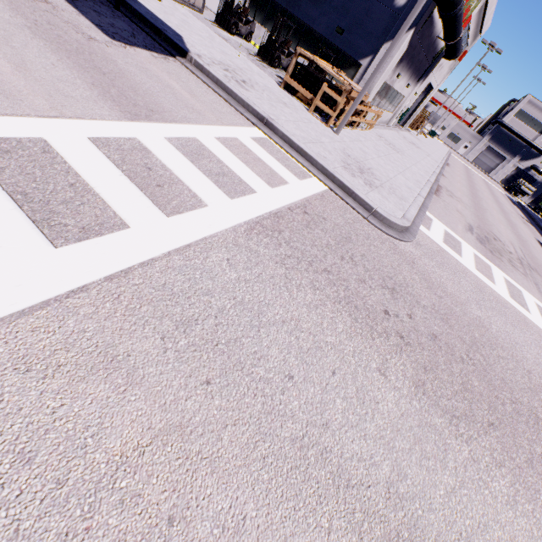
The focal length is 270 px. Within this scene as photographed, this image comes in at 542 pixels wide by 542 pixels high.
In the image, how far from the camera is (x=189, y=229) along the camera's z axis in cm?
387

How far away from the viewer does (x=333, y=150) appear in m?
9.60

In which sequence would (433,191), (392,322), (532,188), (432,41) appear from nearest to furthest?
(392,322)
(433,191)
(432,41)
(532,188)

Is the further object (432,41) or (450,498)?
(432,41)

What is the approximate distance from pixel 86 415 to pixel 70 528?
0.64 m

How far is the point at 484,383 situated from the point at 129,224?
254 inches

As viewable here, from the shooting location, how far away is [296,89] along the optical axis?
473 inches

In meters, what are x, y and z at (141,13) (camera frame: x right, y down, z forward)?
(-4.39, -8.76, 9.21)

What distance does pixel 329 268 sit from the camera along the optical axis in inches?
196

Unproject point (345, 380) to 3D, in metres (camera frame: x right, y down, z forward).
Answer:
(0.95, 1.40, 3.45)

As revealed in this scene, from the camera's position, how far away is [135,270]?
3.04 meters

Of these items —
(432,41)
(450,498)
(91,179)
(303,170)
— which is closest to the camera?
(450,498)

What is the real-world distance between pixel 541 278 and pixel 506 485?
50.2 ft

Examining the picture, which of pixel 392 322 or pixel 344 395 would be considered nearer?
pixel 344 395

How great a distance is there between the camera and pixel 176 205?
4086mm

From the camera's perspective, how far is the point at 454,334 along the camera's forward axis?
5.62m

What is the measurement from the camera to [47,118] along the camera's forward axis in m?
3.96

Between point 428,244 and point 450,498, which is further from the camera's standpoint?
point 428,244

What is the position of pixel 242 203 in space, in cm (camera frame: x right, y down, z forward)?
(-52, -124, 500)

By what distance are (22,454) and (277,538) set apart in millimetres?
1917

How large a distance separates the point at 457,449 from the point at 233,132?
7.67m

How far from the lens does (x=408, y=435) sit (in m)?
3.36

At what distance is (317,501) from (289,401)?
841 mm
